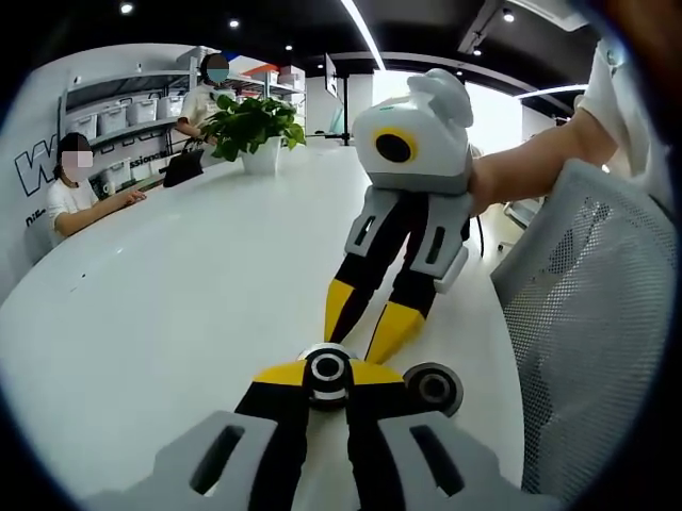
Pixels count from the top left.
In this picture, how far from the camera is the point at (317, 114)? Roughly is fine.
476 centimetres

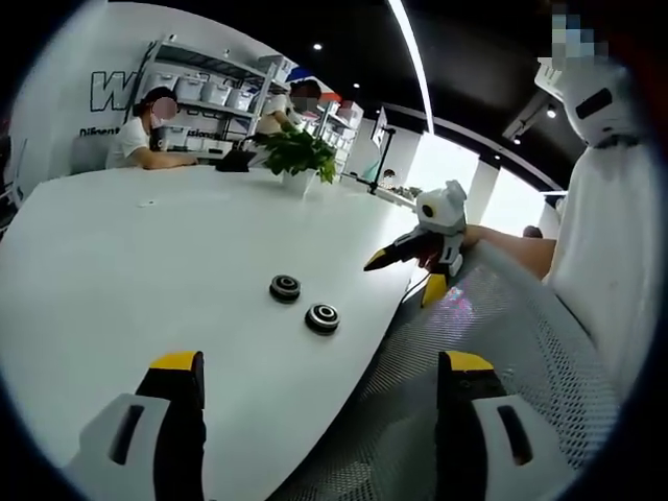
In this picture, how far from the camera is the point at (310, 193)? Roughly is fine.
108 centimetres

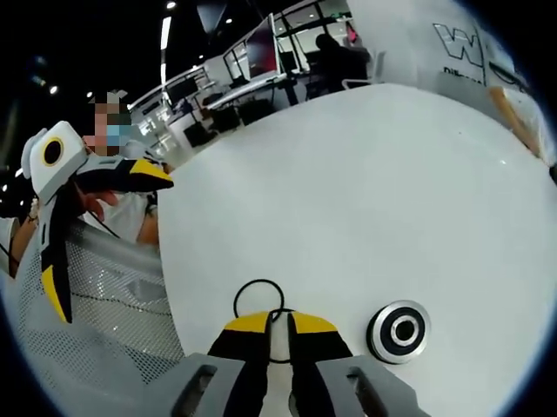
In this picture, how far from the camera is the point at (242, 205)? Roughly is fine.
23 centimetres

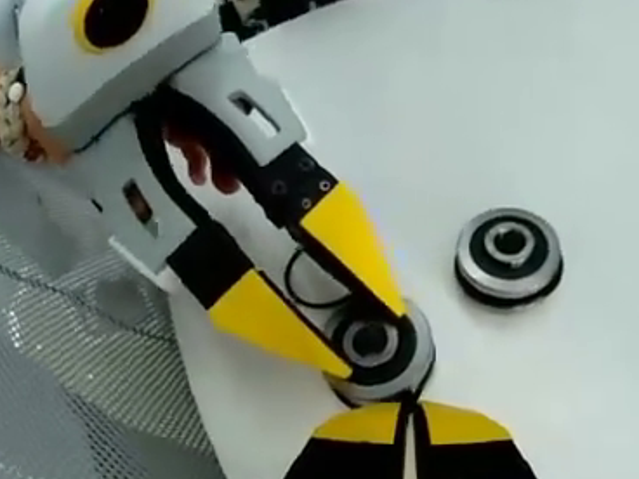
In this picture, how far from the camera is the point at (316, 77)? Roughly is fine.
32 centimetres

